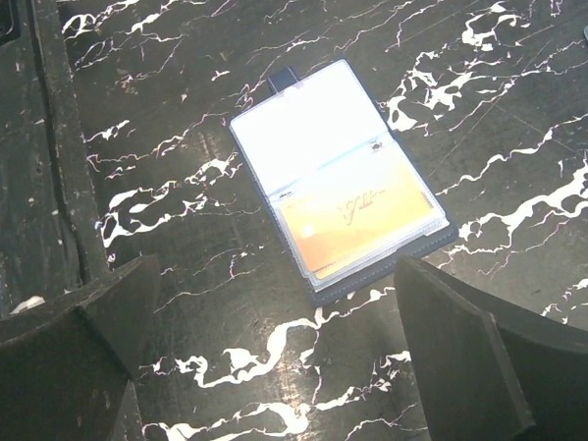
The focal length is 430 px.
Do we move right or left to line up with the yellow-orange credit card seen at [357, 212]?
Right
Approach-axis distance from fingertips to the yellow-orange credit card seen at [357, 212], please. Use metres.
Approximately 0.093 m
